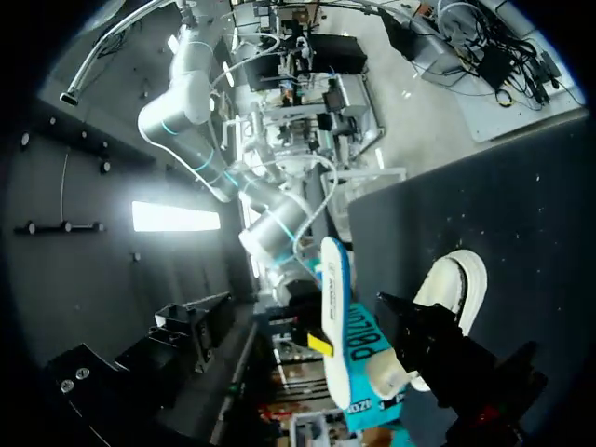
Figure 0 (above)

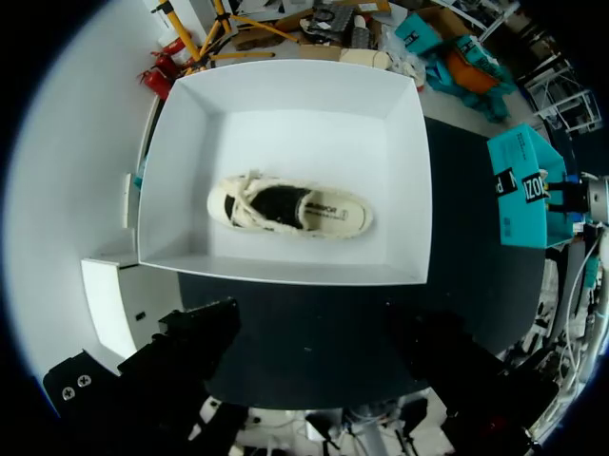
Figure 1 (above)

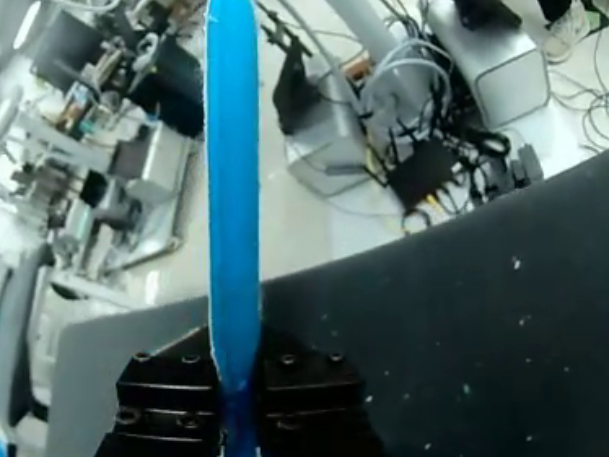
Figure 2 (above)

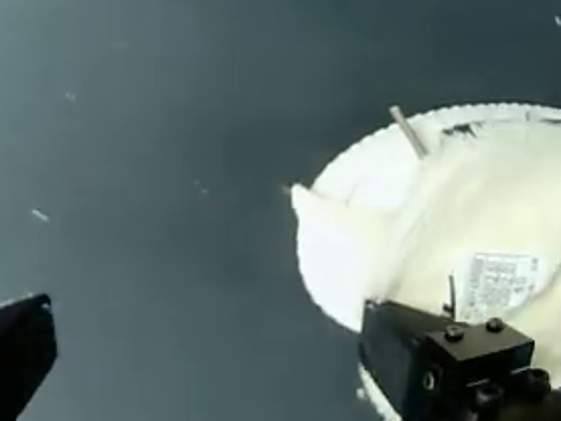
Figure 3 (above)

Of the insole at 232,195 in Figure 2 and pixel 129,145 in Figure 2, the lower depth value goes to the insole at 232,195 in Figure 2.
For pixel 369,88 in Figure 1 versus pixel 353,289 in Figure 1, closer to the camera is pixel 369,88 in Figure 1.
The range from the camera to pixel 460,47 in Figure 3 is 0.2 m.
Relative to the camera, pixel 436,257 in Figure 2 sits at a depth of 0.2 m.
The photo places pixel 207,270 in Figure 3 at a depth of 0.2 m.
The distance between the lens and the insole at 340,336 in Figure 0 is 0.2 m.
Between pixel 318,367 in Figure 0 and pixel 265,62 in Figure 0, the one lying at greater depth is pixel 318,367 in Figure 0.
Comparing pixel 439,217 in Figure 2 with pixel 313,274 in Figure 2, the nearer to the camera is pixel 313,274 in Figure 2.
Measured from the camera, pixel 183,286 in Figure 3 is 0.2 m away.
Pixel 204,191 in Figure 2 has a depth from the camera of 1.8 m.
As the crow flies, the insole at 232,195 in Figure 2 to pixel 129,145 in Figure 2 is 2.0 m.
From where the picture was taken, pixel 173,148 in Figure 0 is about 0.4 m away.
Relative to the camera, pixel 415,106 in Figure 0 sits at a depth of 1.0 m.
